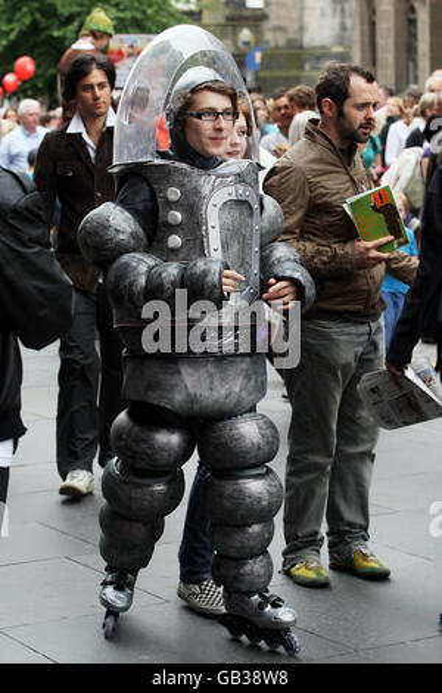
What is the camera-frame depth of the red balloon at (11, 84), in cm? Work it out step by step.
Edges: (11, 72), (11, 93)
Actual size across the line of sight ~ 36.1 cm
Size in pixels = 93 - 72 = 21 px
Focal length ~ 1470 px
Distance from the camera = focal length * actual size / size in pixels = 1470 * 36.1 / 21 = 2527.0 cm
